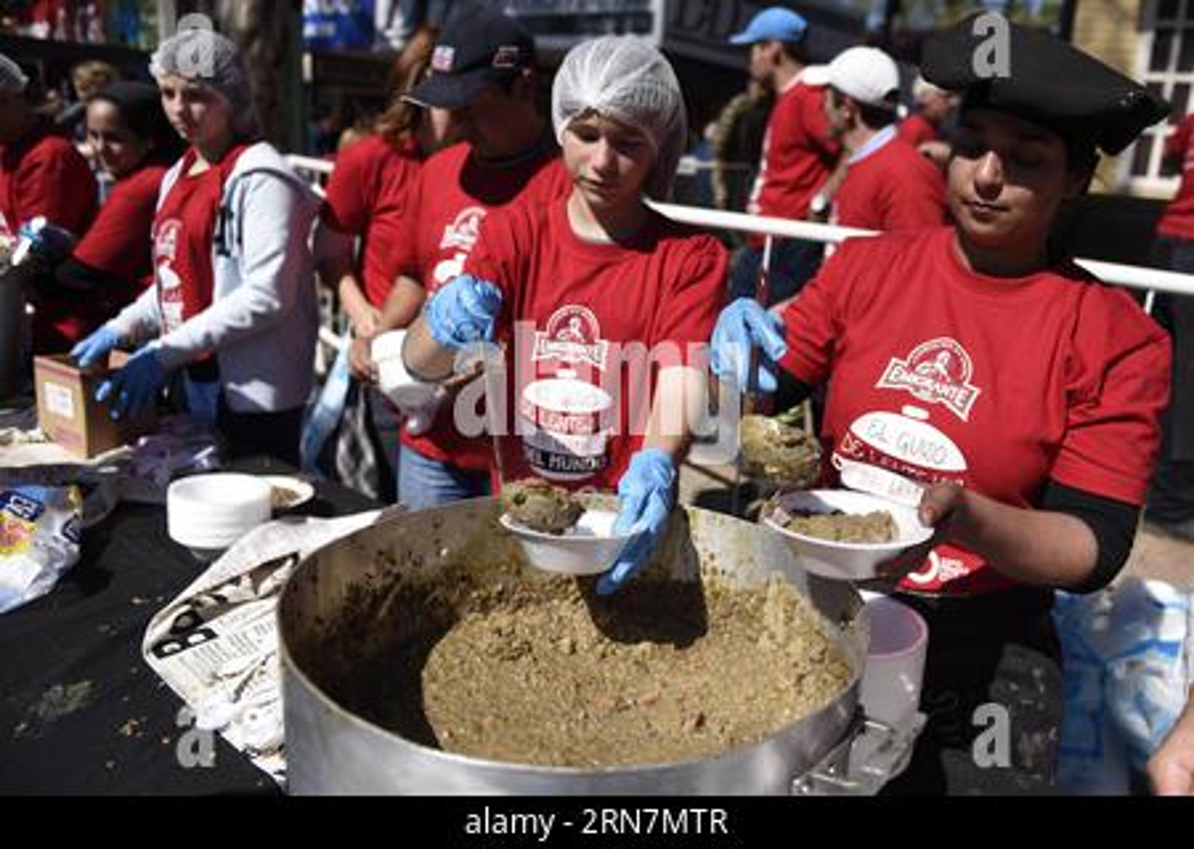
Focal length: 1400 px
1. Length of the white plastic bowl at 845,550 (longest side)? (Unit: meters) A rough figure will do.
0.2 m.
2. I'm about to grab the white hair net at 624,99. How wide is it? (Unit: meters) A rough figure will do.
0.2 m.
3. Distance of the white hair net at 624,99 relative to the white cap at 858,75? (Unit: meters) A rough figure will do.
2.1 m.
